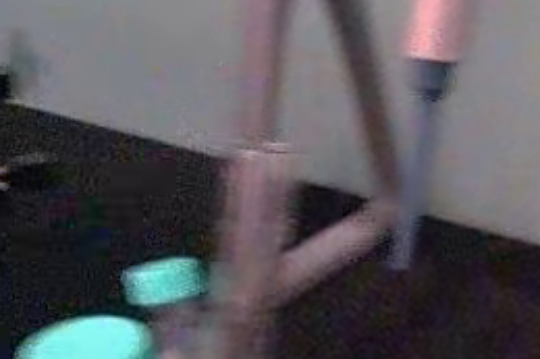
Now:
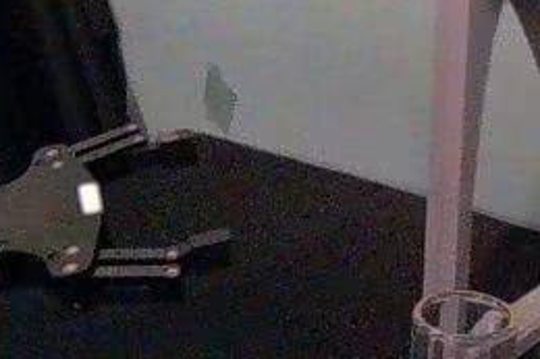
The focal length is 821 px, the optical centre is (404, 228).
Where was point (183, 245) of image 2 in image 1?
[9, 164]
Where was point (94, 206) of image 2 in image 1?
out of view
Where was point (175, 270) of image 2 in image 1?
[1, 184]
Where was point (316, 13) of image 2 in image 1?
out of view
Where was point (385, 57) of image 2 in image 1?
[195, 27]
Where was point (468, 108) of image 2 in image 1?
[272, 57]
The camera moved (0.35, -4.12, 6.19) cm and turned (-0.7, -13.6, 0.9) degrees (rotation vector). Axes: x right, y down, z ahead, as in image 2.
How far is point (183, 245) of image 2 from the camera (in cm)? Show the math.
Match in image 1: (9, 164)
Lens distortion: small
With the camera's turn undone = (9, 164) rotated by (0.7, 13.6, -0.9) degrees = (227, 164)
Parallax in y = 164 − 245 = -81 px
Pixels from centre = 164 − 228 = -64 px
Depth = (focal length × move down − pixels from centre × move ahead) ÷ parallax = (821 × (-4.12) − (-64) × 6.19) ÷ (-81) = (-3382.52 − (-396.16)) ÷ (-81) = -2986.36 ÷ (-81) = 36.9 cm
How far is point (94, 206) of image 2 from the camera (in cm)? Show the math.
Match in image 1: out of view, so can't triangulate
Estimated depth ≈ 36.9 cm
